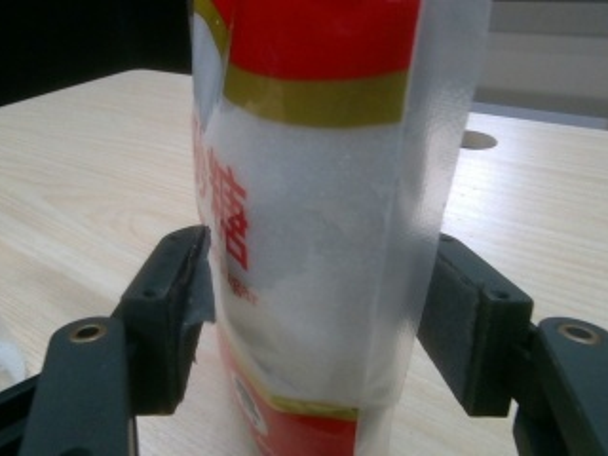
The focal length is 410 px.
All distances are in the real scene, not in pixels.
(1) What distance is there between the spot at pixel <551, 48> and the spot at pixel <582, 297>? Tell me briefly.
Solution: Roughly 940 mm in a straight line.
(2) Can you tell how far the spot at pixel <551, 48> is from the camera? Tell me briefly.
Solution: It's about 959 mm away.
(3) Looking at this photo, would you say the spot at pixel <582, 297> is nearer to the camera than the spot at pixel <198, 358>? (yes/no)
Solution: no
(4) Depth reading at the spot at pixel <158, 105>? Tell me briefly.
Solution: The spot at pixel <158, 105> sits about 493 mm away.
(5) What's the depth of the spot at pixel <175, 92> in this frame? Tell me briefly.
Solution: 536 mm.
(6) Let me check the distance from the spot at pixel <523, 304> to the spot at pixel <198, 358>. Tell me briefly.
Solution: 151 mm or so.
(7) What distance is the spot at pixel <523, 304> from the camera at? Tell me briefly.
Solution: I'd say 73 mm.
